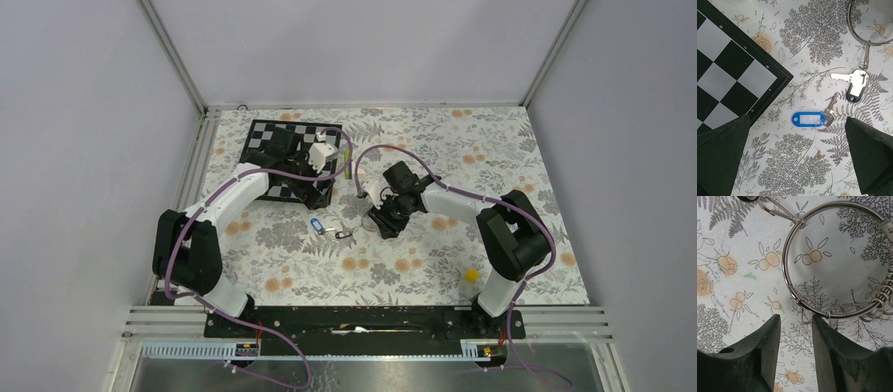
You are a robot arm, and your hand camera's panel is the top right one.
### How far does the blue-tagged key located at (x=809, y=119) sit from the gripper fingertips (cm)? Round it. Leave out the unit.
11

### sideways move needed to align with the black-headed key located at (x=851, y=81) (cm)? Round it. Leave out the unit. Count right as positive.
+8

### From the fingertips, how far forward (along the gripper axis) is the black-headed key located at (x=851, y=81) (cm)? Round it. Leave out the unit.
10

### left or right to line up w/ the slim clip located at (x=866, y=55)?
right

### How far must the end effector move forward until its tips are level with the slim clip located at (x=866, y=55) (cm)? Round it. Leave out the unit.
13

